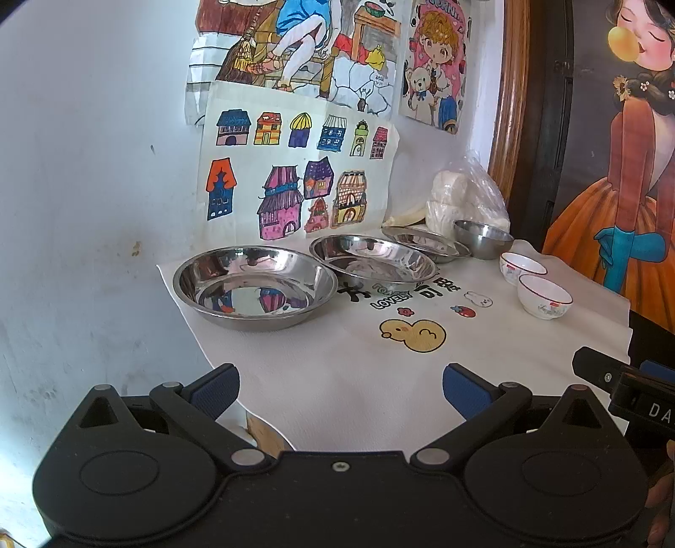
* **estimated depth of the white cloth at (359, 380):** 9.4in.
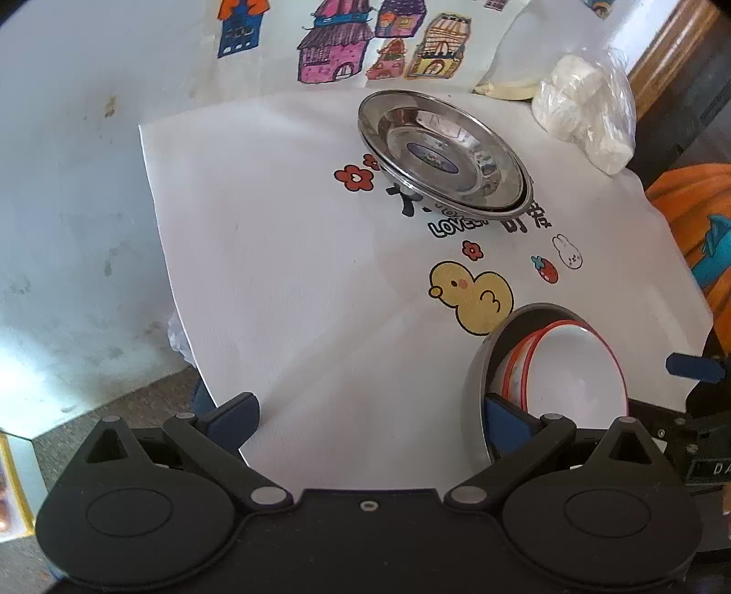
* **estimated depth of point (380, 257):** 8.9in.
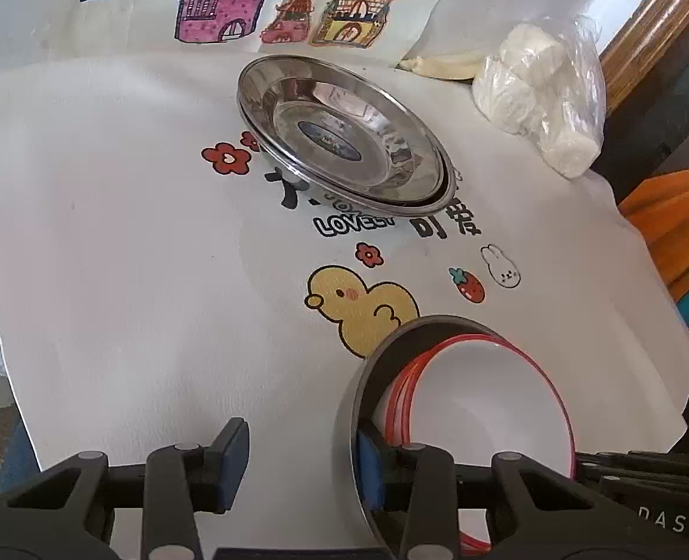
* **estimated depth of point (410, 51):** 18.4in.
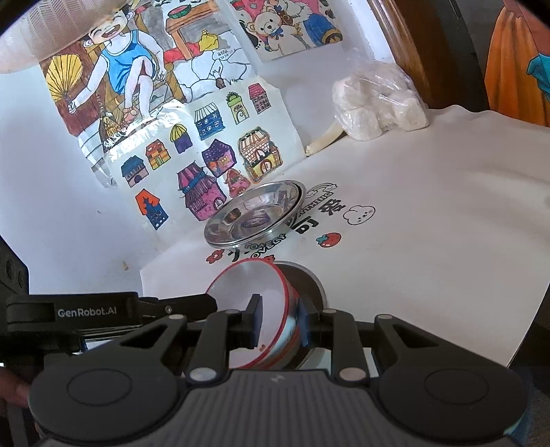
* **estimated depth of point (374, 40):** 19.6in.
